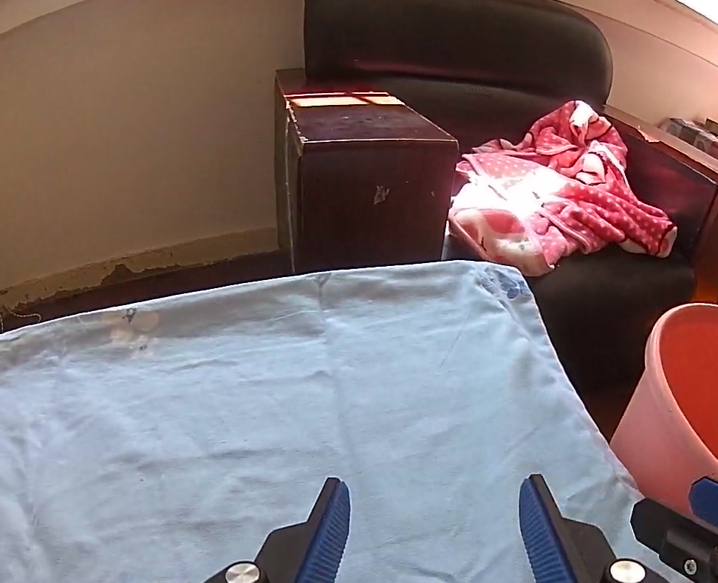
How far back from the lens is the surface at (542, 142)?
roughly 0.912 metres
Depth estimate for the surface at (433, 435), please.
roughly 0.249 metres
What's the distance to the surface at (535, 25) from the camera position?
roughly 0.929 metres
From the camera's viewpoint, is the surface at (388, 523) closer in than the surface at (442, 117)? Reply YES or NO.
YES
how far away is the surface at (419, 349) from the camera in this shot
roughly 0.308 metres
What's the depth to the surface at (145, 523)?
roughly 0.199 metres
